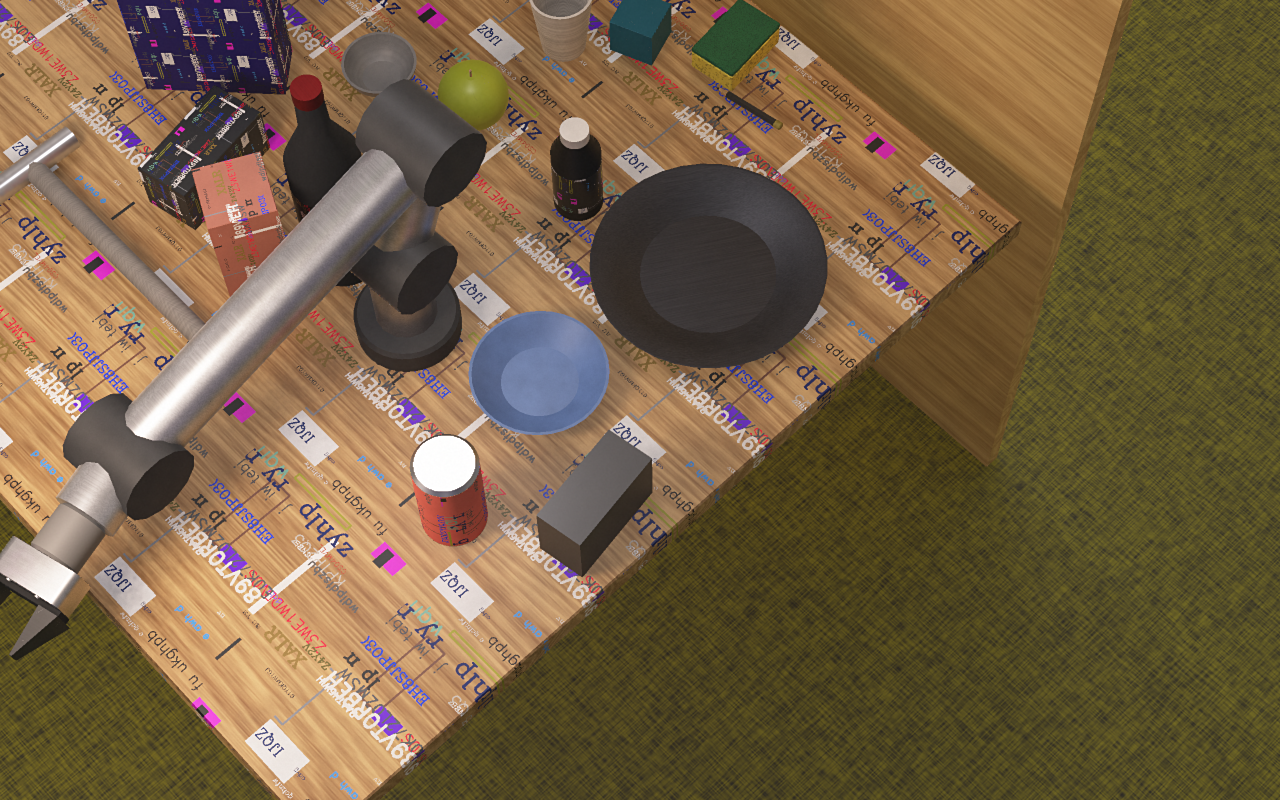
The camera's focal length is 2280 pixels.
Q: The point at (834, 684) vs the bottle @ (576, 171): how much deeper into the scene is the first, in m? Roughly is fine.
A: 0.5 metres.
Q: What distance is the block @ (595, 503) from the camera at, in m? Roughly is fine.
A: 2.2 metres.
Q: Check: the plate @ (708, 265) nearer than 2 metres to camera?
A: No.
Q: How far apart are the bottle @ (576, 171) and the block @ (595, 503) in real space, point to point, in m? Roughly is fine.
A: 0.4 metres.
